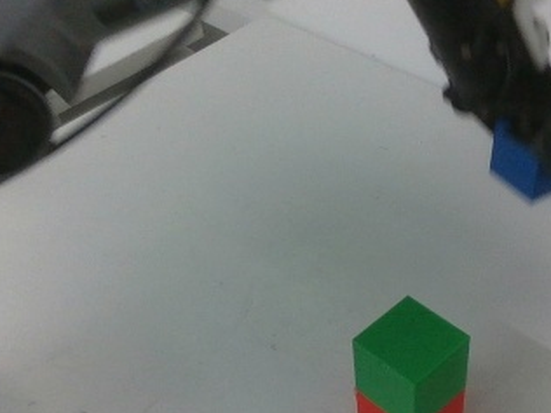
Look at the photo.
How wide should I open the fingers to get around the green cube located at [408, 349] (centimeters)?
Approximately 6.7 centimeters.
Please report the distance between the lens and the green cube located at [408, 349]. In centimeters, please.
About 45.4 centimeters from the camera.
